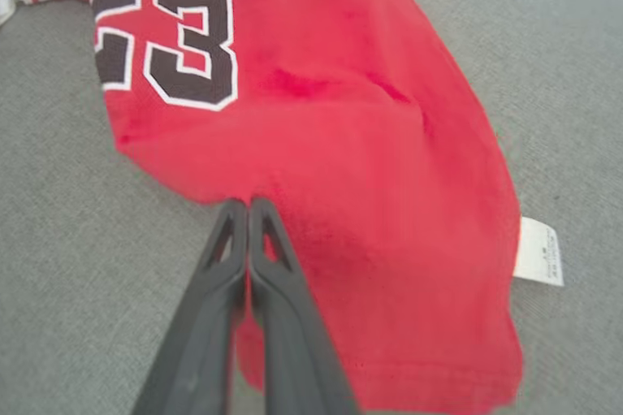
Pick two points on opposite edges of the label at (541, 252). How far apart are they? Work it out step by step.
Physical span ~ 2.8 cm
Edges: (538, 281), (545, 225)
Apparent span = sqrt((545 - 538)**2 + (281 - 225)**2) = 56 px
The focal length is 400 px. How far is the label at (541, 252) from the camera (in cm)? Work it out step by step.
Depth = focal length * physical span / apparent span = 400 * 2.8 / 56 = 20.0 cm
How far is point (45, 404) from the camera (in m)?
0.17
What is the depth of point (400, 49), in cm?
19.0
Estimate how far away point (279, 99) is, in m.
0.17
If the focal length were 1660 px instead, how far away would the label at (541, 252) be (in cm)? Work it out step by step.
Depth = focal length * physical span / apparent span = 1660 * 2.8 / 56 = 83.0 cm
